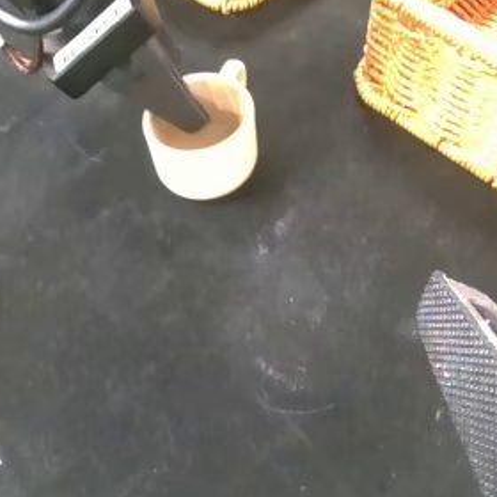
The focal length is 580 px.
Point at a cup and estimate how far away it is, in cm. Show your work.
Location: (199, 160)
Endpoints: (151, 153), (254, 119)
Span in pixels = sqrt((254 - 151)**2 + (153 - 119)**2) = 108 px
Actual span ~ 5.3 cm
Depth = focal length * actual span / span in pixels = 580 * 5.3 / 108 = 28.5 cm
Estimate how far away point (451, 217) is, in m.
0.28
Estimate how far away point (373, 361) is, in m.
0.26
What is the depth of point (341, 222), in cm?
28.7
